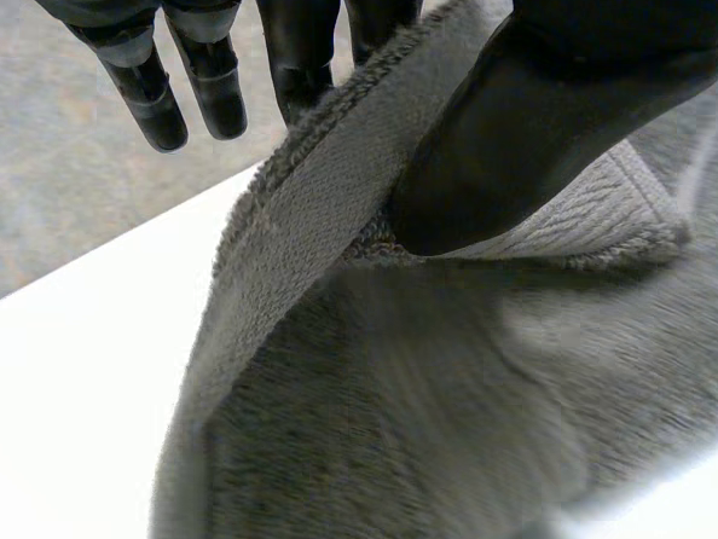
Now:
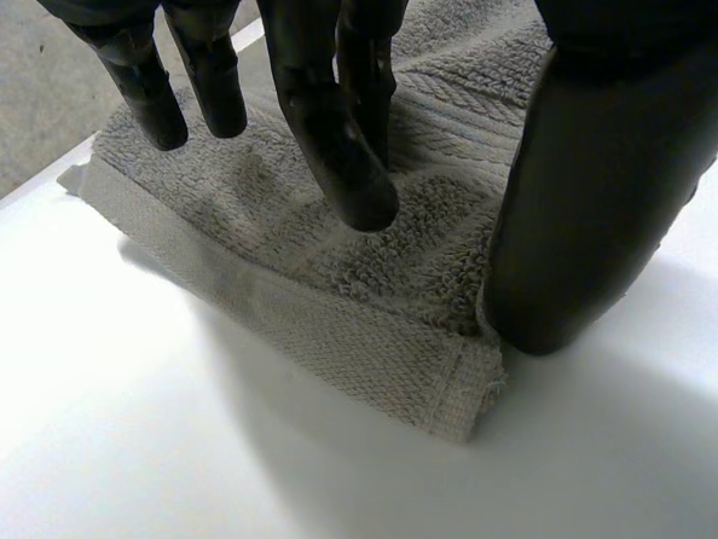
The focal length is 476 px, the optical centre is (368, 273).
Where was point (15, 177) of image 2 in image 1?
[131, 219]
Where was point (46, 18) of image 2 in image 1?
[191, 85]
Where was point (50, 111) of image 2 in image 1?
[175, 165]
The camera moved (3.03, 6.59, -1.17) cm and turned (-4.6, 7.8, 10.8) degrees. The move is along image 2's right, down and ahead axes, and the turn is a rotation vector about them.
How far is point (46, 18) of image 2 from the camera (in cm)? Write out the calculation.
Match in image 1: (191, 85)
Lens distortion: small
Corrected for the turn = (191, 85) rotated by (4.6, -7.8, -10.8) degrees = (65, 72)
Disparity in y = 72 - 18 = 54 px
Pixels from centre = 72 - 273 = -201 px
Depth = (focal length * move down - pixels from centre * move ahead) / disparity = (476 * 6.59 - (-201) * (-1.17)) / 54 = (3136.84 - 235.17) / 54 = 2901.67 / 54 = 53.7 cm
